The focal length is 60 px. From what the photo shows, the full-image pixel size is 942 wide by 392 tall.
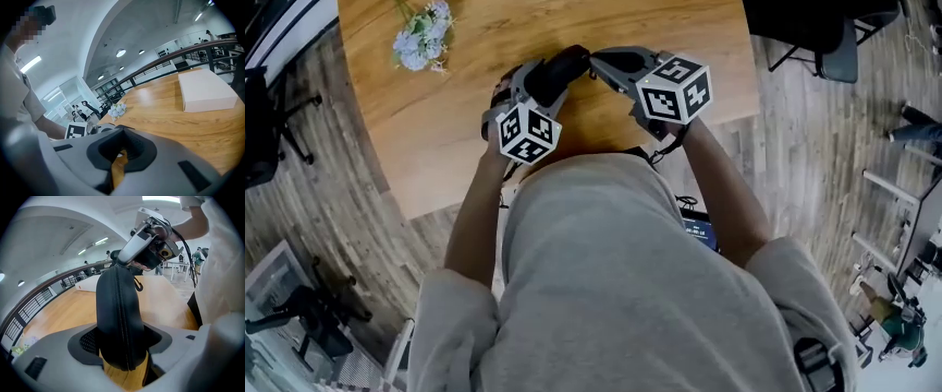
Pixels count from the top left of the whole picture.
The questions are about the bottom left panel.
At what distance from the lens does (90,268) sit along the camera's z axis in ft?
3.232

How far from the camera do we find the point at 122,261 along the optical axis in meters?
0.098

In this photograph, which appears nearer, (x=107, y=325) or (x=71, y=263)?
(x=107, y=325)

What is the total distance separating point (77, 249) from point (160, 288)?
20.522 feet

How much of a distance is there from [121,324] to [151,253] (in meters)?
0.176

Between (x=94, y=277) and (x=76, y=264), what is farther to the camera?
(x=76, y=264)

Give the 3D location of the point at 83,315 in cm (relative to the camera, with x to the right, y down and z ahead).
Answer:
(-14.7, 8.4, 19.4)

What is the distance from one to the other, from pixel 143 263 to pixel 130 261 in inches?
1.90

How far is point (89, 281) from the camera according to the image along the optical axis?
1.244 feet

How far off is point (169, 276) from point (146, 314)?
3.157 meters

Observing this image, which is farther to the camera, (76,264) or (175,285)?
(76,264)

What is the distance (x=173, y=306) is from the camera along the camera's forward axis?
16.1cm

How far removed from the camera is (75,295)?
0.377 m

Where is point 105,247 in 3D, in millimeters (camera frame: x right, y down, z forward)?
(-1235, -3513, 3673)

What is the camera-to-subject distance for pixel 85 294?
349 mm

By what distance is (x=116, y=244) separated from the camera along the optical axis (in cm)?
345.7

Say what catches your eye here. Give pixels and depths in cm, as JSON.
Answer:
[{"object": "zipper", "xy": [122, 311], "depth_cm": 7.6}]

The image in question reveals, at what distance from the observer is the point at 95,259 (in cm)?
418.4
